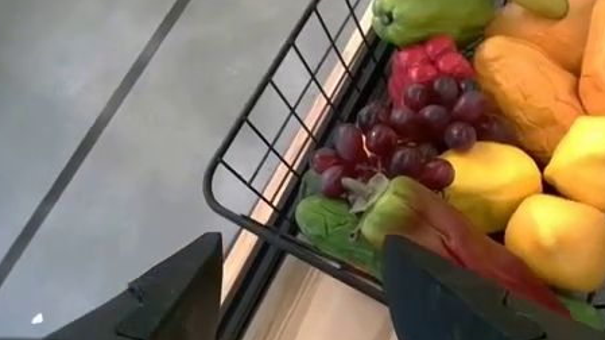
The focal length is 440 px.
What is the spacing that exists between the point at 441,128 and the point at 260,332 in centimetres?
19.4

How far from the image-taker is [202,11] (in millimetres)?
1786

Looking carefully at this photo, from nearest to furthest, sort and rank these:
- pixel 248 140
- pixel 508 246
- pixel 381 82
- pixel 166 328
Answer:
pixel 166 328, pixel 508 246, pixel 381 82, pixel 248 140

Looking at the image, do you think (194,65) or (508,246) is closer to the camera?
(508,246)

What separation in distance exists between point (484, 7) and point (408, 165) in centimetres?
16.2

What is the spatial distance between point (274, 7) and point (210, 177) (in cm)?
155.3

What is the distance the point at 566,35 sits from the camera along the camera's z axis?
11.82 inches

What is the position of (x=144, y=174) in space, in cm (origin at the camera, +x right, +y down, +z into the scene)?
(-56.6, 1.7, 152.5)

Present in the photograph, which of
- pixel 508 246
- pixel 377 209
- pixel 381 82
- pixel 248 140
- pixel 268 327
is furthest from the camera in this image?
pixel 248 140

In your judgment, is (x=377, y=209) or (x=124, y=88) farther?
(x=124, y=88)

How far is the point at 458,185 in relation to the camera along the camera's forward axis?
0.25 m

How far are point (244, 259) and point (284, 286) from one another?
37 mm

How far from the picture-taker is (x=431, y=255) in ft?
0.31

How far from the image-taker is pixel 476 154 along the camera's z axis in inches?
10.32

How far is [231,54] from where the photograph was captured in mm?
1636

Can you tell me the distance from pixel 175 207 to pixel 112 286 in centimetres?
33.1

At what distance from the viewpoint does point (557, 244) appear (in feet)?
0.71

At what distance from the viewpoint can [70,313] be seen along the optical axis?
138.1cm

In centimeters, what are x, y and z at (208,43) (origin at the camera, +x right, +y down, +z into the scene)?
(-37.3, -49.4, 169.9)

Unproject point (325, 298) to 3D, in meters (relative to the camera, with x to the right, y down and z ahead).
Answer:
(0.016, 0.095, 0.321)

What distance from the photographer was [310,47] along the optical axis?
1.52 meters

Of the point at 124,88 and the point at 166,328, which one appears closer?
the point at 166,328

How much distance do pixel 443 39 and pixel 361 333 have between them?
0.21m
